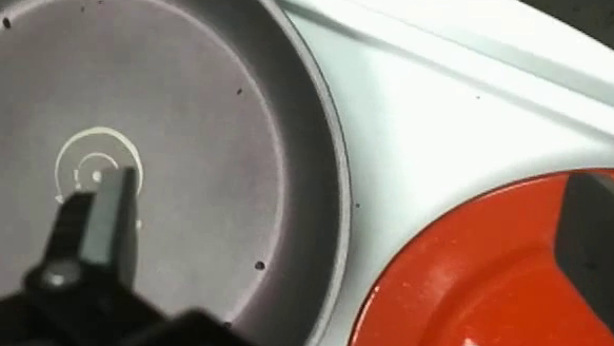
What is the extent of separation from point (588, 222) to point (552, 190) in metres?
0.26

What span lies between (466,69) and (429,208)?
0.08 m

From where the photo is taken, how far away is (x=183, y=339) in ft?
0.31

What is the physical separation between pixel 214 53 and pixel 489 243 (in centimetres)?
18.0

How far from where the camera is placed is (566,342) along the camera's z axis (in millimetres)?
426

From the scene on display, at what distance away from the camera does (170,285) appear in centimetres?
45.2

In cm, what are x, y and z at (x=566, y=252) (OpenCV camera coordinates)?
(5.2, 1.6, 16.9)

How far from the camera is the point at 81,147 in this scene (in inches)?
17.86

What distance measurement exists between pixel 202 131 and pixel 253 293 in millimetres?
96

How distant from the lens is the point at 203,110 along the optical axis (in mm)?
440

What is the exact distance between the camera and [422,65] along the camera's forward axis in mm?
436

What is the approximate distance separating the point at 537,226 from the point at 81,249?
13.16 inches

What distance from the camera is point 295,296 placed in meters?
0.41

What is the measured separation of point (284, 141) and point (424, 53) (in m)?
0.09

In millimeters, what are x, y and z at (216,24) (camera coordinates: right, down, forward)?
(-52, -86, 441)

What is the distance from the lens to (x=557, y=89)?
1.361 ft

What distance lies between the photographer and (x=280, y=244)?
0.43m

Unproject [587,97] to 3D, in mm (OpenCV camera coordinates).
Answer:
(140, -39, 415)
